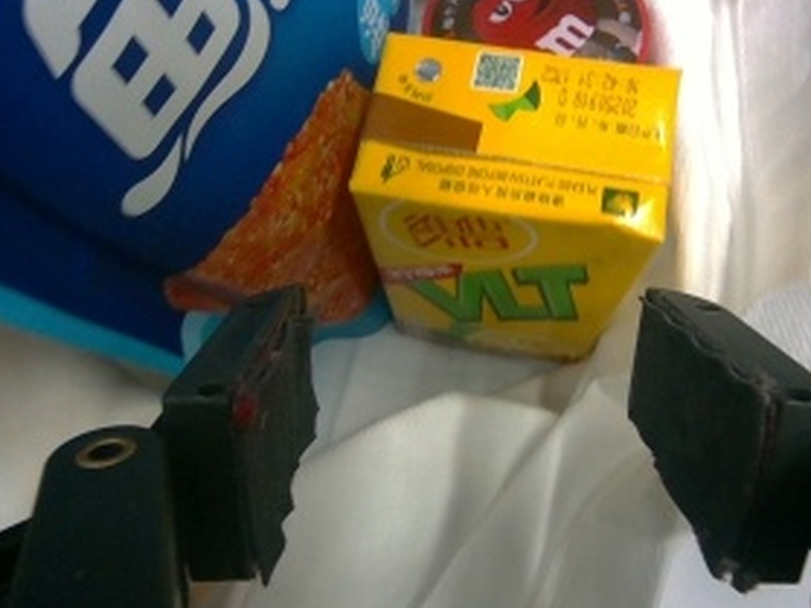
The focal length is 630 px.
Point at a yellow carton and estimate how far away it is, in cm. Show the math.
Pixel: (513, 176)
Edge pixels: (352, 178), (663, 220)
Span in pixels = sqrt((663 - 352)^2 + (220 - 178)^2) = 314 px
True span: about 6.2 cm
Distance = focal length * true span / span in pixels = 630 * 6.2 / 314 = 12.4 cm
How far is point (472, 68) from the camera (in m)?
0.134
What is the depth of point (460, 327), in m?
0.197
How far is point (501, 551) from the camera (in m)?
0.138
